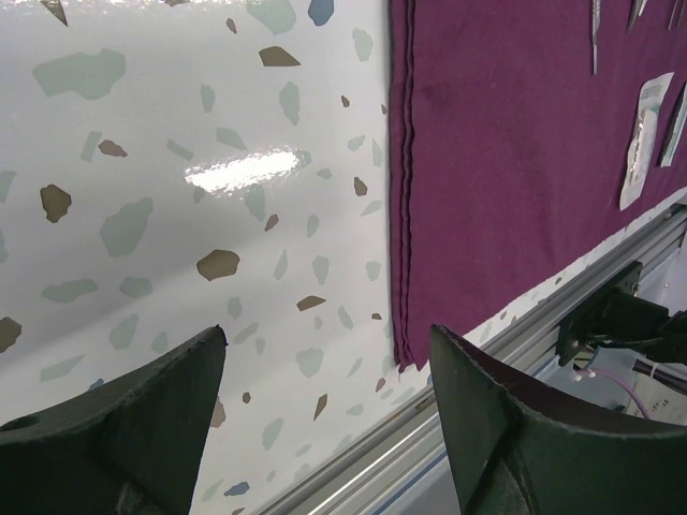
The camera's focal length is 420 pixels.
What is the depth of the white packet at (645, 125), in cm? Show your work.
Physical span ~ 13.1 cm
Endpoints: (625, 208), (658, 77)
Span in the image = sqrt((658 - 625)**2 + (208 - 77)**2) = 135 px
Distance = focal length * physical span / span in the image = 420 * 13.1 / 135 = 40.8 cm
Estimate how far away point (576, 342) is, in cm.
49.7
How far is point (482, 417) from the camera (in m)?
0.093
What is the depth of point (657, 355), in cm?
46.4
